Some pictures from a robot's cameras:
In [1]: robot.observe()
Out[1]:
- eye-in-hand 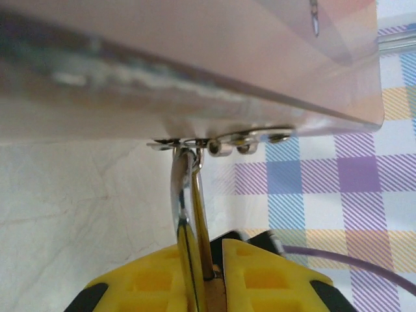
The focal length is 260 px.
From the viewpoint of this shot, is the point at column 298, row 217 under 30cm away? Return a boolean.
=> false
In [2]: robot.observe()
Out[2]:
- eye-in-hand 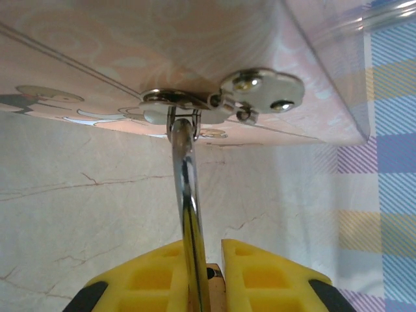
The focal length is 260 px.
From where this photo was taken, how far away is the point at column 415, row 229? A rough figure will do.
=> 52cm
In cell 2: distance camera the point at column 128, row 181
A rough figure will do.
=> 11cm
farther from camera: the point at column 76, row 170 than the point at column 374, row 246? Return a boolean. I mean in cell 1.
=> false
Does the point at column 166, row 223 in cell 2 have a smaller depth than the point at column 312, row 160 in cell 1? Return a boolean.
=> true
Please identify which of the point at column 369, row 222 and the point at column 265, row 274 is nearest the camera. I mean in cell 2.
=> the point at column 265, row 274
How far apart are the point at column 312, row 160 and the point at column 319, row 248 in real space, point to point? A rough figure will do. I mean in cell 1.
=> 22cm
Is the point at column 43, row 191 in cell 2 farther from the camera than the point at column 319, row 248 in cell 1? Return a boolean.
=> false
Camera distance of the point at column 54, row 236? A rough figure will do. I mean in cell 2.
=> 9cm
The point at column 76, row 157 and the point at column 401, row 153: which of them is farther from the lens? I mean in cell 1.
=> the point at column 401, row 153
